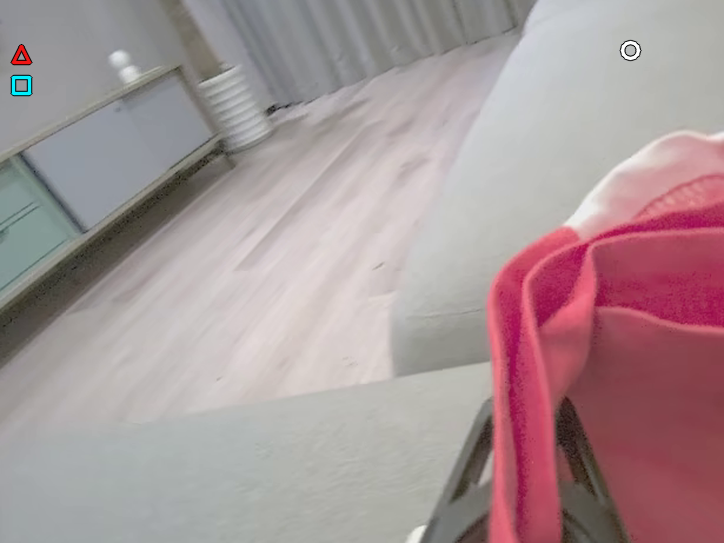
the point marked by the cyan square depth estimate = 9.3 feet
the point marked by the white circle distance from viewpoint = 2.7 feet
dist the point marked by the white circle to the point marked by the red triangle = 8.9 feet
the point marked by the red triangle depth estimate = 9.4 feet
